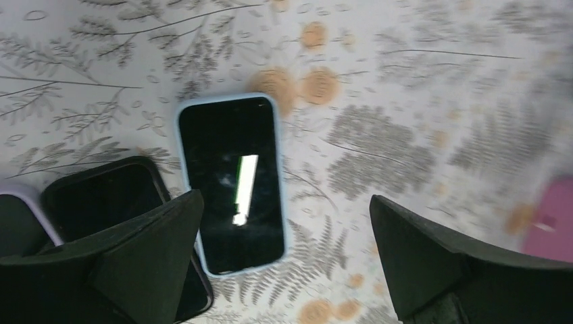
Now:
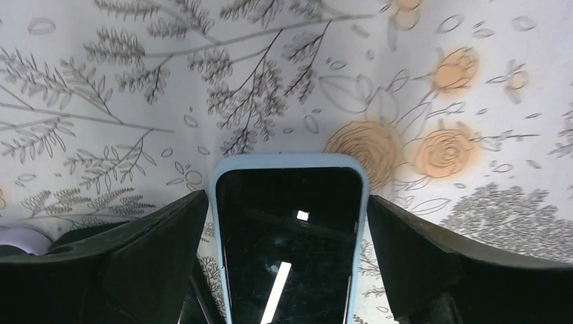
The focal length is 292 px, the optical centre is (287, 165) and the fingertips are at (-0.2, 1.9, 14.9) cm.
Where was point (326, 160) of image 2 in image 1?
[249, 95]
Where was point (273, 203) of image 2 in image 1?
[218, 129]
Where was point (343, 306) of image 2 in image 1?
[279, 207]
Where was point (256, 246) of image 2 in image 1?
[211, 164]
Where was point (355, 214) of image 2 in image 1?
[271, 131]
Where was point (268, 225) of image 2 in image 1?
[217, 145]
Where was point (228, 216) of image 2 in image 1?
[188, 143]
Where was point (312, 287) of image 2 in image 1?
[255, 192]
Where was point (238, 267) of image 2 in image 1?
[200, 186]
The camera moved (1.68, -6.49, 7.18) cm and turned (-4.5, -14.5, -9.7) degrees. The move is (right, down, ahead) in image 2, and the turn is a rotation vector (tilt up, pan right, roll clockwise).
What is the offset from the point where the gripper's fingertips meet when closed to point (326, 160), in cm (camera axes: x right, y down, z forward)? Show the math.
Match in image 1: (249, 95)
Lens distortion: small
Without the rotation = (249, 95) rotated by (4.5, 14.5, 9.7) degrees = (338, 71)
Shift in y = 71 - 160 = -89 px
Pixels from centre = 71 - 165 = -94 px
Depth = (focal length * move down - pixels from centre * move ahead) / shift = (292 * (-6.49) - (-94) * 7.18) / (-89) = (-1895.08 - (-674.92)) / (-89) = -1220.16 / (-89) = 13.7 cm
Right of the camera = (x - centre x) * depth / focal length = (326 - 287) * 13.7 / 292 = 1.8 cm
Down from the camera = (y - centre y) * depth / focal length = (160 - 165) * 13.7 / 292 = -0.2 cm
From the fingertips = (right, down, depth) - fingertips = (1.8, -0.2, 13.7) - (-0.2, 1.9, 14.9) = (2.0, -2.1, -1.2) cm
If I closed now, would that point be between the fingertips? no
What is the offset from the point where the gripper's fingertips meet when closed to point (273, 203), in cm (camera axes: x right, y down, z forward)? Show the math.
Match in image 1: (218, 129)
Lens distortion: small
Without the rotation = (218, 129) rotated by (4.5, 14.5, 9.7) degrees = (301, 102)
Shift in y = 102 - 203 = -101 px
Pixels from centre = 102 - 165 = -63 px
Depth = (focal length * move down - pixels from centre * move ahead) / shift = (292 * (-6.49) - (-63) * 7.18) / (-101) = (-1895.08 - (-452.34)) / (-101) = -1442.74 / (-101) = 14.3 cm
Right of the camera = (x - centre x) * depth / focal length = (273 - 287) * 14.3 / 292 = -0.7 cm
Down from the camera = (y - centre y) * depth / focal length = (203 - 165) * 14.3 / 292 = 1.9 cm
From the fingertips = (right, down, depth) - fingertips = (-0.7, 1.9, 14.3) - (-0.2, 1.9, 14.9) = (-0.5, 0.0, -0.6) cm
If I closed now, would that point be between the fingertips? yes
